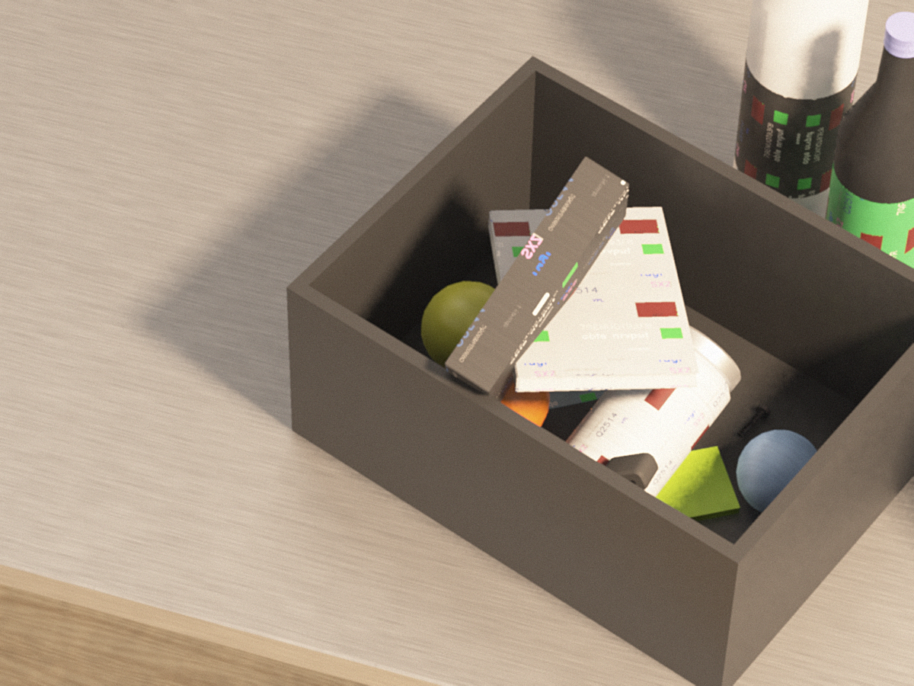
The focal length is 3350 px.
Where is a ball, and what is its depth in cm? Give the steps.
Location: (771, 465)
Opposite edges: (742, 492), (795, 433)
Apparent span = √((795 − 742)² + (492 − 433)²) = 79 px
True span ≈ 6.0 cm
Distance = focal length × true span / apparent span = 3350 × 6.0 / 79 = 254.4 cm
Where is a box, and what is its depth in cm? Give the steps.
Location: (541, 279)
Opposite edges: (470, 385), (613, 173)
Apparent span = √((613 − 470)² + (385 − 173)²) = 256 px
True span ≈ 18.5 cm
Distance = focal length × true span / apparent span = 3350 × 18.5 / 256 = 242.1 cm
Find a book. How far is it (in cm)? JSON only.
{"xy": [607, 312], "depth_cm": 246.1}
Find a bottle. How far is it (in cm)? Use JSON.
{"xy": [880, 152], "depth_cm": 249.8}
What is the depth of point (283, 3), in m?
2.869
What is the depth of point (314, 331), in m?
2.458
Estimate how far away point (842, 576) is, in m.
2.495
